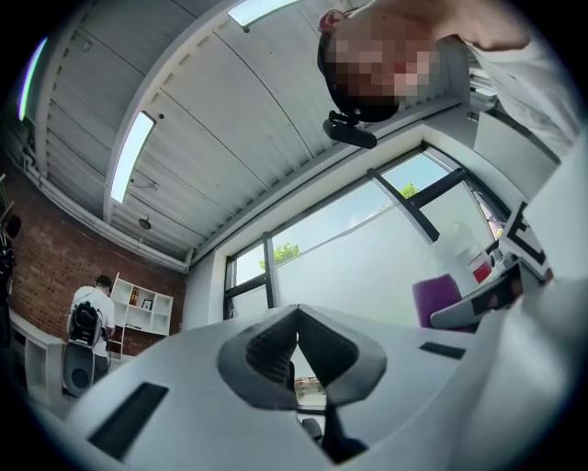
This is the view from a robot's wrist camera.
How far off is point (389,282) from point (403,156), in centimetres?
157.6 centimetres
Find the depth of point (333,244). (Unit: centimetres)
144.6 centimetres
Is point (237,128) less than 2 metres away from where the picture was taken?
Yes
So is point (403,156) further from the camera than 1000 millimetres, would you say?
Yes
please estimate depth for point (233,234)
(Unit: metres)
2.011 metres
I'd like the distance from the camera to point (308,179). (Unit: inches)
62.9 inches
